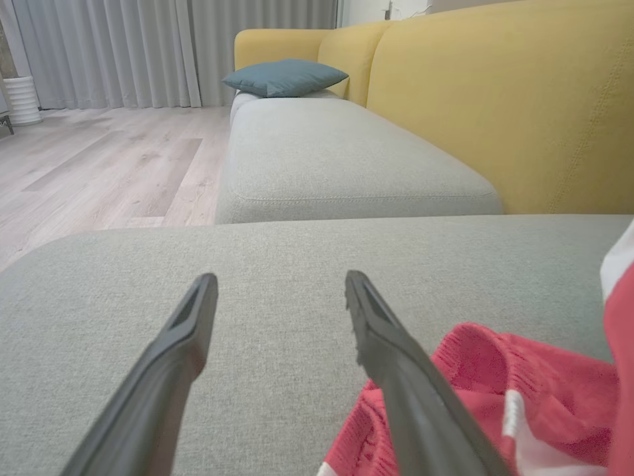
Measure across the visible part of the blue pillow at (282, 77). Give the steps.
True span ≈ 63.1 cm
Endpoints: (225, 77), (346, 77)
Apparent span = 346 - 225 = 121 px
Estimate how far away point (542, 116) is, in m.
0.57
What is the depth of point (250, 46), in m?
2.47
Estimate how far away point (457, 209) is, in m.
0.60
